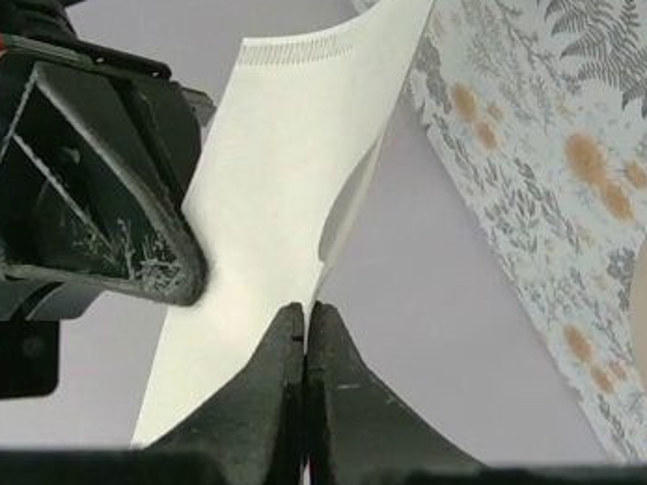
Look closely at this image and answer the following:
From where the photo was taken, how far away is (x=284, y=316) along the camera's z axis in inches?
5.36

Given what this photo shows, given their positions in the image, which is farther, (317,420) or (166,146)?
(166,146)

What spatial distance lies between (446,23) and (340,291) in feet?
0.965

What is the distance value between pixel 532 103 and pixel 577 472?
2.010ft

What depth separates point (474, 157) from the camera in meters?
0.750

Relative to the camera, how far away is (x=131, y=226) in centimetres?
18.7

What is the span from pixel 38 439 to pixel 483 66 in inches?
21.73

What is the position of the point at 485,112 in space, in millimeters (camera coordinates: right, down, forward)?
(153, -123, 690)

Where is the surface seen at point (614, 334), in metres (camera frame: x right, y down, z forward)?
(0.257, 0.081, 0.648)

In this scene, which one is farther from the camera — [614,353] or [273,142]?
[614,353]

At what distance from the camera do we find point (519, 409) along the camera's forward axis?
0.770 metres

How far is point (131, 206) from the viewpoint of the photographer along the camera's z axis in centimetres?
18.7

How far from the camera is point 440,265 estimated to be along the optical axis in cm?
80.1

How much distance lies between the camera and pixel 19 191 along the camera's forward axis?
0.221 m

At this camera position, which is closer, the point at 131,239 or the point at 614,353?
the point at 131,239

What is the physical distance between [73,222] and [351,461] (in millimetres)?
157

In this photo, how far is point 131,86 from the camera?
0.216 meters

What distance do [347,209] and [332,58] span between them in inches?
1.47

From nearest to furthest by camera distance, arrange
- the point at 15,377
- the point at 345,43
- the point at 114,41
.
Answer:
the point at 345,43
the point at 15,377
the point at 114,41

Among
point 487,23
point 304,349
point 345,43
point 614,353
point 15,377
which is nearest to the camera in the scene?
point 304,349

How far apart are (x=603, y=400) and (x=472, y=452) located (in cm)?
14.0

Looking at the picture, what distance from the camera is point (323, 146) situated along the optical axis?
0.164 meters

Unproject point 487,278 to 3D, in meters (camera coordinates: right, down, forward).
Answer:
(0.179, 0.039, 0.802)
